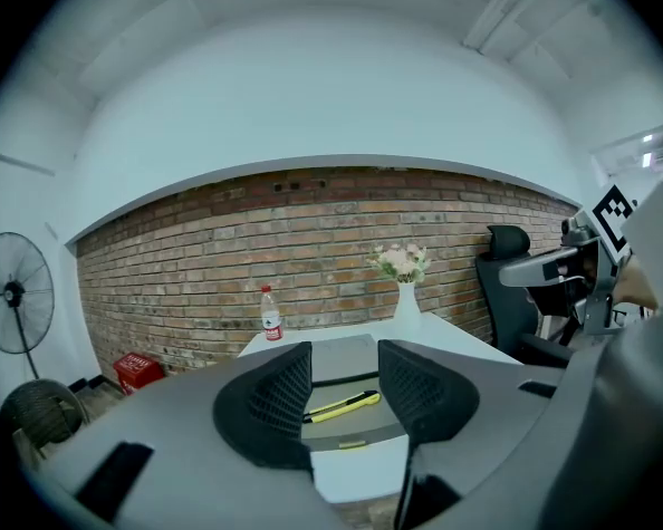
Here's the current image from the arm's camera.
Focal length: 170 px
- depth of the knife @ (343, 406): 27.1 centimeters
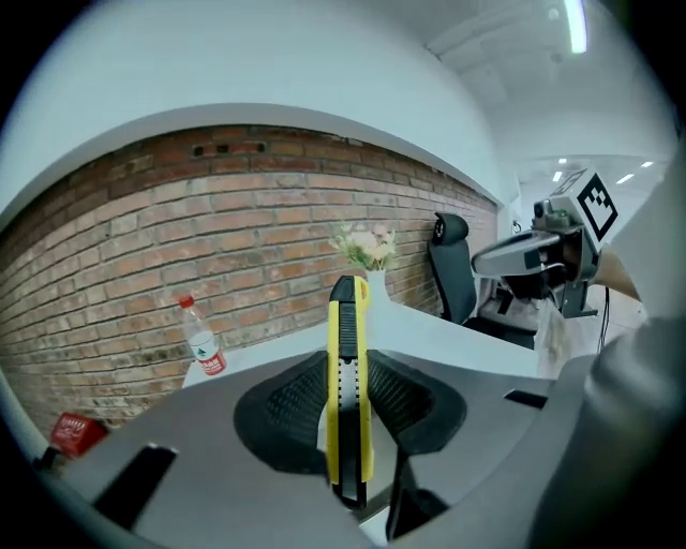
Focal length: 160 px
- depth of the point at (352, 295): 11.9 centimeters
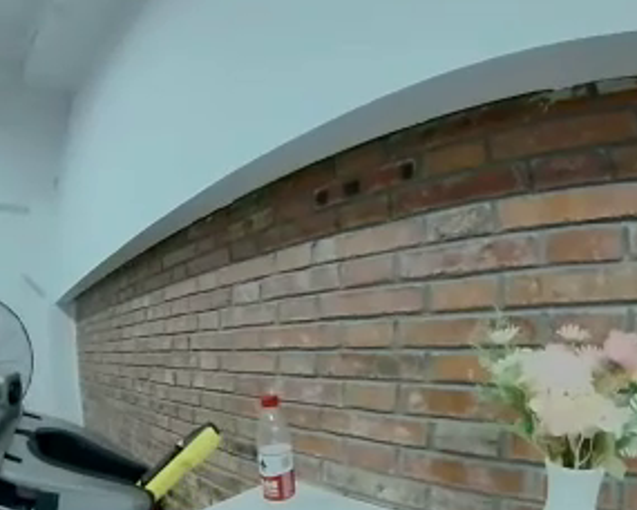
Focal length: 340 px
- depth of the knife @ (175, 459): 18.9 centimeters
